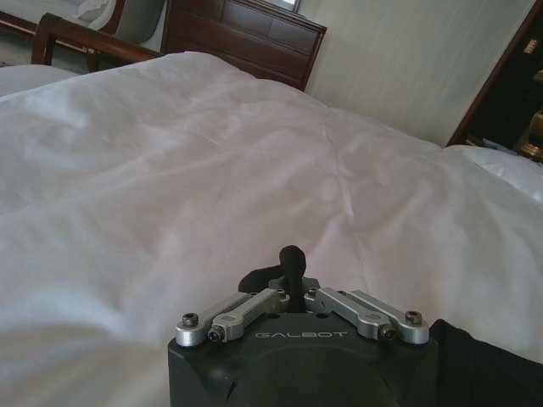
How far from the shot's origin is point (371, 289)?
0.34 metres

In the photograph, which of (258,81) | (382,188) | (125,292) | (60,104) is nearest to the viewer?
(125,292)

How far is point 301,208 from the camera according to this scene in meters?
0.44

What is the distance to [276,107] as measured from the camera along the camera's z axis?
85.8 cm

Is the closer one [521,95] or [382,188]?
[382,188]

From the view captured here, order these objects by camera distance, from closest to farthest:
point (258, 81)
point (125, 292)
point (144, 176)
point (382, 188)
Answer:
point (125, 292) < point (144, 176) < point (382, 188) < point (258, 81)

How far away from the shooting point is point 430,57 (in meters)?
2.95

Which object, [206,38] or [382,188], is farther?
[206,38]

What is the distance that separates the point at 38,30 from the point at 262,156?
1111mm

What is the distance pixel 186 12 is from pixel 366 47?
154.4cm

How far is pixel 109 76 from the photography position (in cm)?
59.6

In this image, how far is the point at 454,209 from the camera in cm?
64.1

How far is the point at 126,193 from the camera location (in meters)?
0.33

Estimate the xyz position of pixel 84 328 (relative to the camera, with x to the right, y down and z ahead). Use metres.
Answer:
(-0.124, 0.080, 0.218)

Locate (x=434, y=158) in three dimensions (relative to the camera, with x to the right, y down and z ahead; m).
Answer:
(0.486, -0.146, 1.002)

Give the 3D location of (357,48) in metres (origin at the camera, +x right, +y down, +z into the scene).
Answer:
(0.748, -1.407, 2.946)

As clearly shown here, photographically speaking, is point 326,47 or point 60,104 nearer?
point 60,104

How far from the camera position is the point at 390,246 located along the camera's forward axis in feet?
1.42

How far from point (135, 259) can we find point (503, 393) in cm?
32.3

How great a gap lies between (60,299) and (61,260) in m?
0.03

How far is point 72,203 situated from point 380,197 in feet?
1.49

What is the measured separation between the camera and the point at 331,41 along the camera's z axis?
9.603ft

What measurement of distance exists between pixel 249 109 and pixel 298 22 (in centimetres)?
203.3
